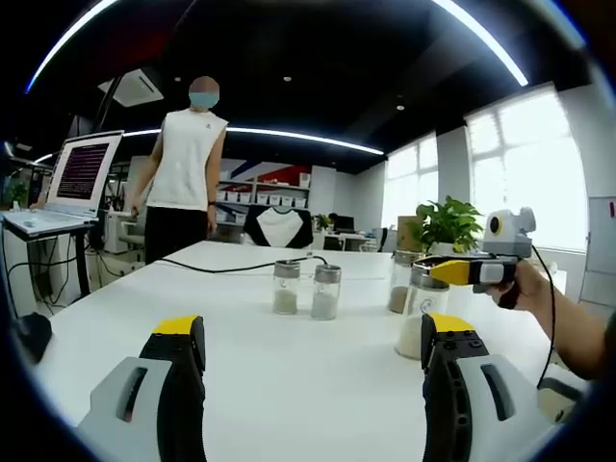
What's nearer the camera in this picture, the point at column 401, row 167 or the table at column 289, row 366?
the table at column 289, row 366

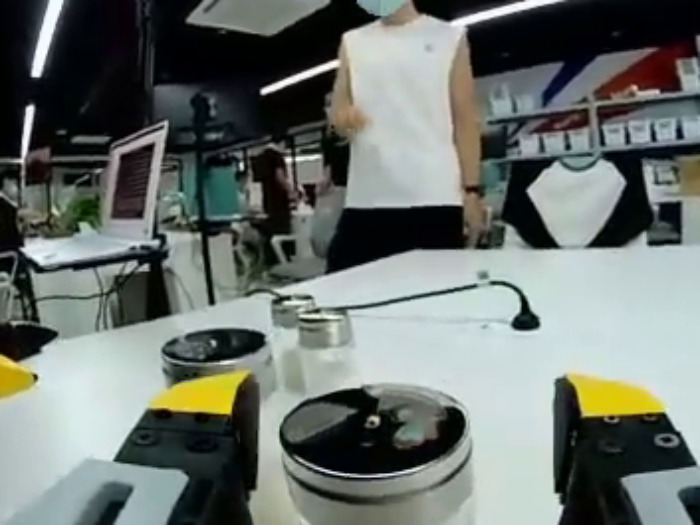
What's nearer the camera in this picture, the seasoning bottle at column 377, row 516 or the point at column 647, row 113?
the seasoning bottle at column 377, row 516

